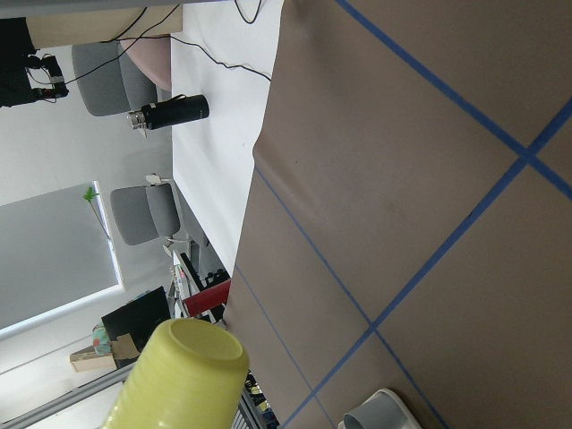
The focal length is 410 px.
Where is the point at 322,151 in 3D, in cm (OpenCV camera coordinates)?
(5.7, -9.8, 64.7)

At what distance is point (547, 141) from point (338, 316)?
0.504 metres

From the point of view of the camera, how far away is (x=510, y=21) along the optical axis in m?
0.356

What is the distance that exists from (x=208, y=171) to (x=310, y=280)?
739 mm

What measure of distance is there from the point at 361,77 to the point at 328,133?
11.4cm

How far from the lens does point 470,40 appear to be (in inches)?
15.39

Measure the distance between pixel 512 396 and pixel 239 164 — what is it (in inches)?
34.78

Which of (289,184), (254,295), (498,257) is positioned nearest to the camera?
(498,257)

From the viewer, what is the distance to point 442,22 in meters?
0.409

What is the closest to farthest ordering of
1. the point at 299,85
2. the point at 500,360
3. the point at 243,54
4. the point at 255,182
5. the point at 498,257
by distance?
the point at 498,257, the point at 500,360, the point at 299,85, the point at 255,182, the point at 243,54

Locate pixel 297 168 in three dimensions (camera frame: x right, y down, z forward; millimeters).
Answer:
(20, -80, 727)

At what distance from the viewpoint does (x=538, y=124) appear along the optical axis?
1.193 feet

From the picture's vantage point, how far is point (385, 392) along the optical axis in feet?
2.302

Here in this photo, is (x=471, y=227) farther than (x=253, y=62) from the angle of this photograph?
No

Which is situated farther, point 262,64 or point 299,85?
point 262,64

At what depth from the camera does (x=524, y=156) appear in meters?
0.383

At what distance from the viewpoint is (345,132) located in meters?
0.587

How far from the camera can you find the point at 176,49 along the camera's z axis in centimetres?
130.9

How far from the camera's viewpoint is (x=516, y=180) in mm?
398

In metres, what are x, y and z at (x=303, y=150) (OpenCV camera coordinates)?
(0.028, -0.107, 0.693)

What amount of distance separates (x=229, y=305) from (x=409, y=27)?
3.584 ft

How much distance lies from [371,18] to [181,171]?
4.340 feet

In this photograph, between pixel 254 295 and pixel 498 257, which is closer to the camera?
pixel 498 257
